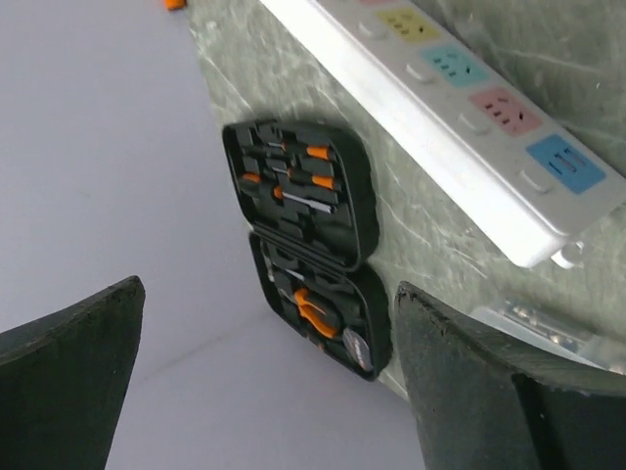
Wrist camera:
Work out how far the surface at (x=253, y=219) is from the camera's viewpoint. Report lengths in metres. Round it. 0.59 metres.
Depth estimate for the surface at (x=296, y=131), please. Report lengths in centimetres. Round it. Depth: 41 centimetres.
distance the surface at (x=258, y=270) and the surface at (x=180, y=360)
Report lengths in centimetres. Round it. Approximately 22 centimetres.
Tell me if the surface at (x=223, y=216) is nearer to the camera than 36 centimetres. No.
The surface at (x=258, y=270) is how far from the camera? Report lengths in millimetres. It's 642 millimetres away.
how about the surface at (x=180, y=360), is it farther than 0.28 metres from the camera Yes.
